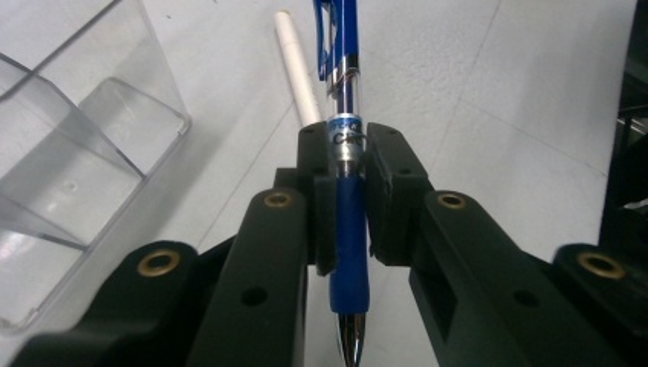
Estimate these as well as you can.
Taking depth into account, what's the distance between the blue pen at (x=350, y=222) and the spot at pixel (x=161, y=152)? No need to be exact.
13 cm

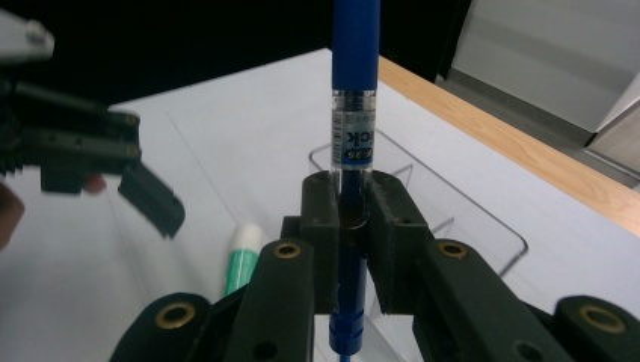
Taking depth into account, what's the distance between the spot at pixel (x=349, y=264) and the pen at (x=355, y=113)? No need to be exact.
4 cm

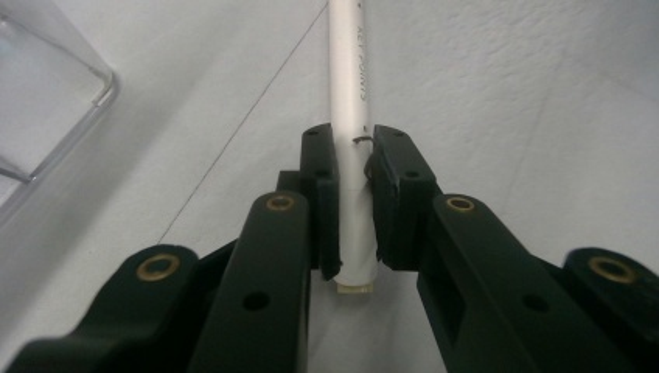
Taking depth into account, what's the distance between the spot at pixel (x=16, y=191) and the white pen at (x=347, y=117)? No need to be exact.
10 cm

